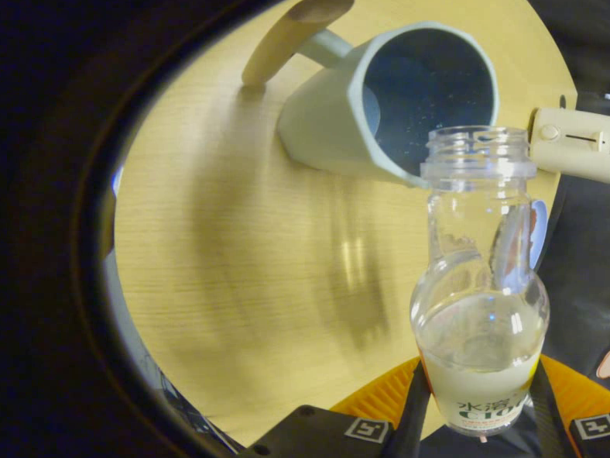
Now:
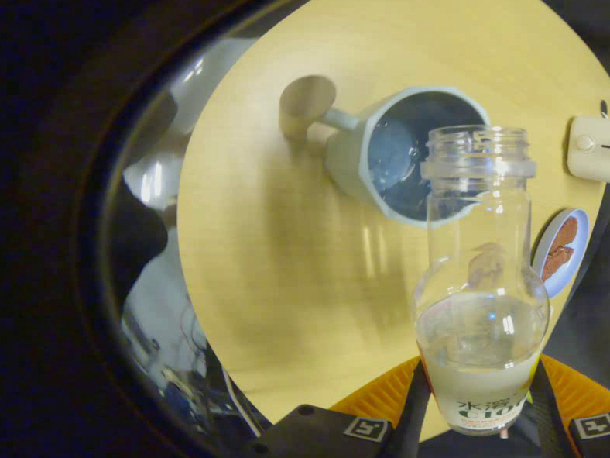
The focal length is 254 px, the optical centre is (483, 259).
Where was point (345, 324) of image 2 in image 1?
[311, 329]
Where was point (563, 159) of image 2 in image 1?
hidden
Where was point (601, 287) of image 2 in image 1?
[556, 279]
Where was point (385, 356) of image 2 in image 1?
[357, 363]
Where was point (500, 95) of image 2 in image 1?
hidden
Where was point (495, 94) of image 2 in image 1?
hidden
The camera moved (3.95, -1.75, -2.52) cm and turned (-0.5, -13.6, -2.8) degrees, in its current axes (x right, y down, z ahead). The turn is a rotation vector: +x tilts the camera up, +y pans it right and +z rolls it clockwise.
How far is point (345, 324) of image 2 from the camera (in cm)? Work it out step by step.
In image 1: (311, 329)
Lens distortion: too large to triangulate
Depth by eye ≈ 24.1 cm
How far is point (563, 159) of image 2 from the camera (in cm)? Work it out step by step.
In image 1: hidden, so can't triangulate
Depth by eye ≈ 41.4 cm
